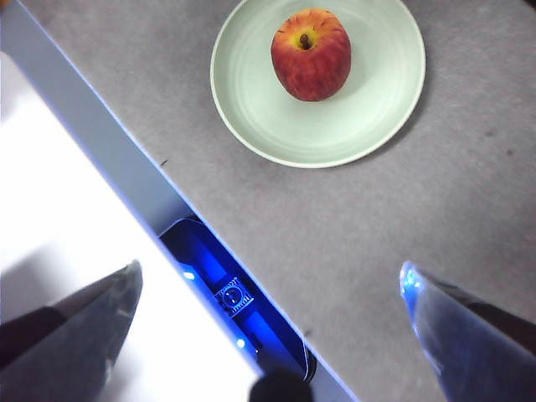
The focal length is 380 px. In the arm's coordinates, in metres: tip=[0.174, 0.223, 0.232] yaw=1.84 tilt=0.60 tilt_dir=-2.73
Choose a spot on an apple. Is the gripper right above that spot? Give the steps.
Apple: pixel (310, 55)
Going straight down, the gripper lands at: (294, 279)
Offset right in the picture ≈ 0.015 m
Offset up in the picture ≈ 0.178 m
Picture right, in the arm's axes = (cos(yaw), sin(yaw)) = (cos(1.84), sin(1.84)) = (-0.266, 0.964)
Picture up, in the arm's axes = (-sin(yaw), cos(yaw)) = (-0.964, -0.266)
Move = offset right × picture right + offset up × picture up = 0.015 × (-0.266, 0.964) + 0.178 × (-0.964, -0.266) = (-0.176, -0.033) m
New position = tip + move = (0.174, 0.223) + (-0.176, -0.033) = (-0.002, 0.190) m
Length of the move = √((-0.176)² + (-0.033)²) = 0.179 m
Lined up (within 0.02 m)? 0.179 ≥ 0.02, so no
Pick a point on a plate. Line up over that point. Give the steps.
Plate: pixel (368, 110)
Going straight down, the gripper lands at: (294, 279)
Offset right in the picture ≈ 0.072 m
Offset up in the picture ≈ 0.162 m
Picture right, in the arm's axes = (cos(yaw), sin(yaw)) = (cos(1.84), sin(1.84)) = (-0.266, 0.964)
Picture up, in the arm's axes = (-sin(yaw), cos(yaw)) = (-0.964, -0.266)
Move = offset right × picture right + offset up × picture up = 0.072 × (-0.266, 0.964) + 0.162 × (-0.964, -0.266) = (-0.175, 0.026) m
New position = tip + move = (0.174, 0.223) + (-0.175, 0.026) = (-0.001, 0.249) m
Length of the move = √((-0.175)² + 0.026²) = 0.177 m
Lined up to begin with (within 0.02 m)? 0.177 ≥ 0.02, so no
